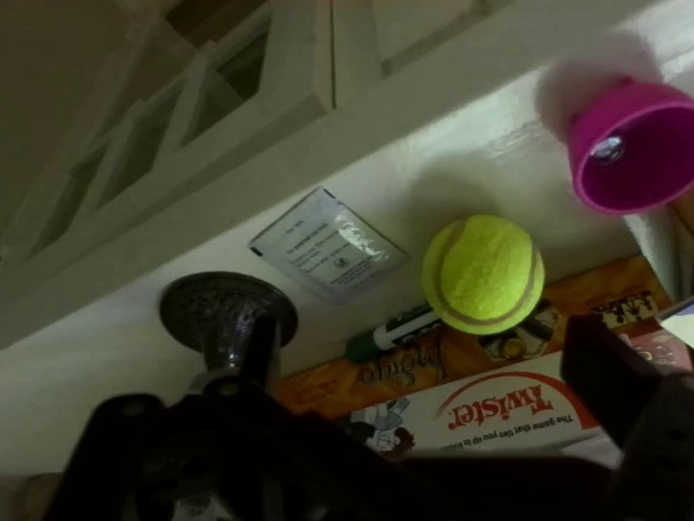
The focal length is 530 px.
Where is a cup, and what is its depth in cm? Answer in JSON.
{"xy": [647, 147], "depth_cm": 24.8}
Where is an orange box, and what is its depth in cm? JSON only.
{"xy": [322, 384], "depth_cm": 39.4}
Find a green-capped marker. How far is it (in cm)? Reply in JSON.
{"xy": [394, 333], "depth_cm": 35.6}
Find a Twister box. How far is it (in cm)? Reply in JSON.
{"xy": [502, 408], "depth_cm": 29.7}
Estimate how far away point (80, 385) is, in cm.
43.8
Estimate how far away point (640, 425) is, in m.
0.095
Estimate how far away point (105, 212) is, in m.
0.501
